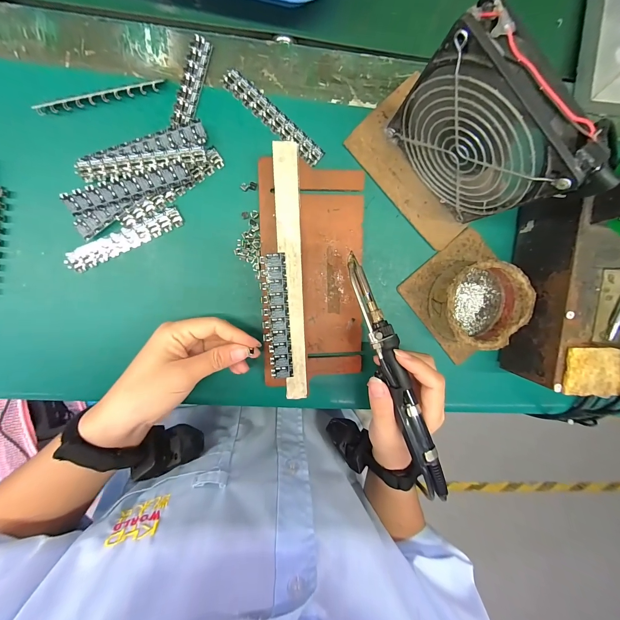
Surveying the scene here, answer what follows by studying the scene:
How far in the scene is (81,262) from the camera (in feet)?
0.853

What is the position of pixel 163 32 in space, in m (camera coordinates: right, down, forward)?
(-0.130, -0.247, 0.251)

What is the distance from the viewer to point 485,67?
0.532 feet

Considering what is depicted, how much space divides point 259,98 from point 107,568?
373 millimetres

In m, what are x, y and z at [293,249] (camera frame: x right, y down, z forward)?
(-0.014, -0.052, 0.242)

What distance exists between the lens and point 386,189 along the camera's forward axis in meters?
0.278

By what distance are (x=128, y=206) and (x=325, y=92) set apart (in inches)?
8.32

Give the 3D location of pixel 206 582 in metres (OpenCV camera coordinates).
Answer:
(-0.064, 0.169, 0.175)

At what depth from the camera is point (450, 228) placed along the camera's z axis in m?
0.286

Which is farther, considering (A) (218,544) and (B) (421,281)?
(B) (421,281)

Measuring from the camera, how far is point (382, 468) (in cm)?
28.8

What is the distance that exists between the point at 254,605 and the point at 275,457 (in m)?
0.099

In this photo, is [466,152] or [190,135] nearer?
[466,152]

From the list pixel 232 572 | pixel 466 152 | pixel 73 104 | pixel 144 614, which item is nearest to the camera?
pixel 144 614

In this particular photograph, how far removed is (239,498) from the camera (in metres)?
0.218

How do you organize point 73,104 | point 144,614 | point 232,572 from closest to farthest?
point 144,614
point 232,572
point 73,104

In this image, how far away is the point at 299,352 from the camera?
252 millimetres

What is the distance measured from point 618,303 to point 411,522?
0.296m

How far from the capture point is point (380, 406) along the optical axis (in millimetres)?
235

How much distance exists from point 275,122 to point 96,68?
16.4 centimetres

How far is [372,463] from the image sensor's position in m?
0.302

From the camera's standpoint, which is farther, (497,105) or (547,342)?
(547,342)

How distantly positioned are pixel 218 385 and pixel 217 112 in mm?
259
